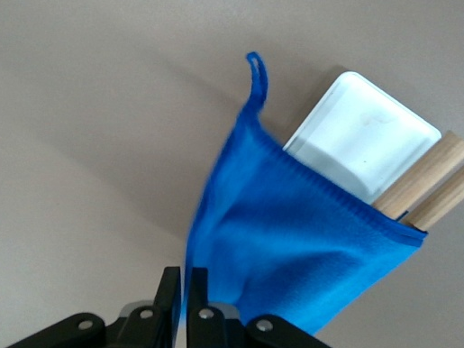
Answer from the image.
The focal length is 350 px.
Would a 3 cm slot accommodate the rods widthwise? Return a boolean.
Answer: True
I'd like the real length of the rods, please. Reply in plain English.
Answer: About 5.5 cm, I think.
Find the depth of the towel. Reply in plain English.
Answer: Roughly 21.8 cm.
